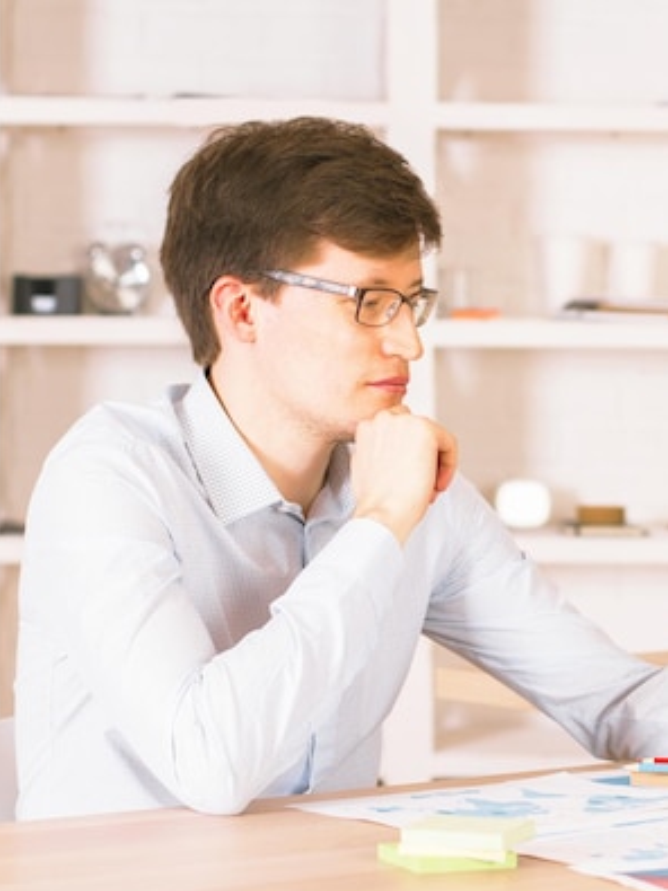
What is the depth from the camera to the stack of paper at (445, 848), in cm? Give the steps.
Opposite edges: (379, 845), (520, 844)
Physical size across the view ≈ 12.1 cm
Apparent size = √((520 − 379)² + (845 − 844)²) = 141 px
Focal length ≈ 3670 px
Distance from the camera = focal length × physical size / apparent size = 3670 × 12.1 / 141 = 314.9 cm
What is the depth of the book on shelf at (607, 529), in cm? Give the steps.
Opposite edges: (565, 528), (649, 532)
Physical size across the view ≈ 15.0 cm
Apparent size = √((649 − 565)² + (532 − 528)²) = 84 px
Distance from the camera = focal length × physical size / apparent size = 3670 × 15.0 / 84 = 655.4 cm
